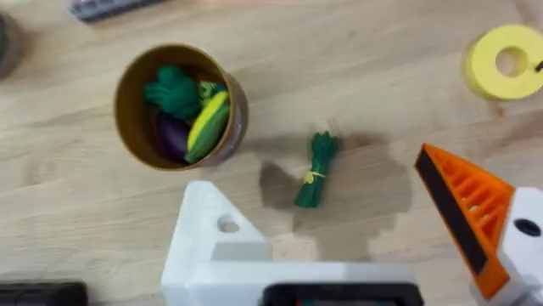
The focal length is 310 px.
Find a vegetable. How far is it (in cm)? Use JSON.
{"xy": [316, 171], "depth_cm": 39.6}
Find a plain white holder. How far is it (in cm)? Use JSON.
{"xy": [208, 247], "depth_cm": 11.9}
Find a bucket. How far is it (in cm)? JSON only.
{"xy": [180, 105], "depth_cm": 37.6}
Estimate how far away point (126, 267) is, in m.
0.427
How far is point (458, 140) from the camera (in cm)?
39.9
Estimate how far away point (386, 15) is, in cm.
43.1
